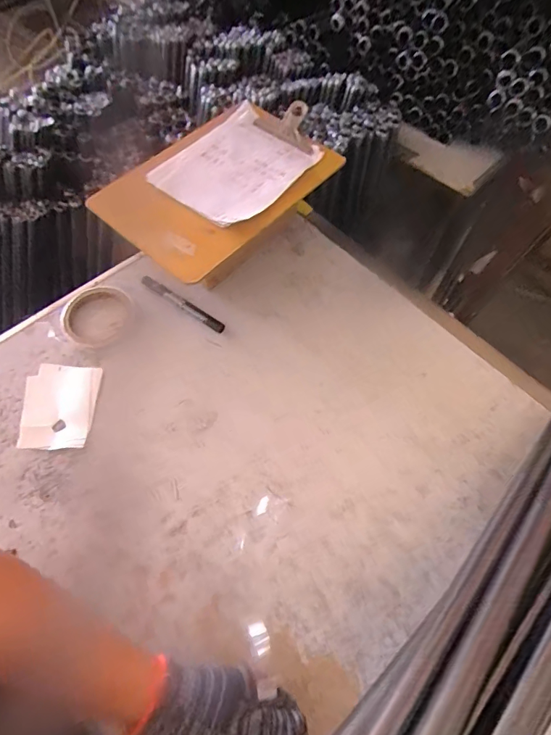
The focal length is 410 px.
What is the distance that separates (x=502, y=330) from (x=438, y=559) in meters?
1.408

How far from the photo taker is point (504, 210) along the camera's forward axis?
0.941 metres

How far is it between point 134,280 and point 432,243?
0.666 meters

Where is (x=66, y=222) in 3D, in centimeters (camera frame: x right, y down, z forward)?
(-37.5, -26.1, 73.3)

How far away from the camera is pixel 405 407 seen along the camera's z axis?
20.22 inches

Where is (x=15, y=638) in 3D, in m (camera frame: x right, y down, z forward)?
(-0.181, 0.189, 0.285)

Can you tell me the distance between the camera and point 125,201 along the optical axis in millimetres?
519

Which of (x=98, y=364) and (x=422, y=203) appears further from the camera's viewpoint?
(x=422, y=203)

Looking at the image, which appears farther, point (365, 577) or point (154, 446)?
point (154, 446)

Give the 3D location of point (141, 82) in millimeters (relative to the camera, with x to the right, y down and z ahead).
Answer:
(-287, -606, 871)

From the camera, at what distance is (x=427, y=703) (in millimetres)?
270

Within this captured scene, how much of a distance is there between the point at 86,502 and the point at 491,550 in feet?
1.334

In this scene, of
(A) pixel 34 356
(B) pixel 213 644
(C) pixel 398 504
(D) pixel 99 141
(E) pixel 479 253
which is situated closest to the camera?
(B) pixel 213 644

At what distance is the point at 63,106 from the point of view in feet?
2.597

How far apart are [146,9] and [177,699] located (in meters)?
1.203

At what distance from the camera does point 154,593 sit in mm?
416

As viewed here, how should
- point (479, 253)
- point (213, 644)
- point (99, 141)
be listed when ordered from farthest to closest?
point (479, 253), point (99, 141), point (213, 644)

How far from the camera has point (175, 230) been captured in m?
0.483

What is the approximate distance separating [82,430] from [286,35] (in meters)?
0.783

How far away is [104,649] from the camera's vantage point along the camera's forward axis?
1.002 ft

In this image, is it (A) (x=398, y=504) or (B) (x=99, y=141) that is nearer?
(A) (x=398, y=504)

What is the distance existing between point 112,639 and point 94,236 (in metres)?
0.687

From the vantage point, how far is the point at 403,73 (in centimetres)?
71.0
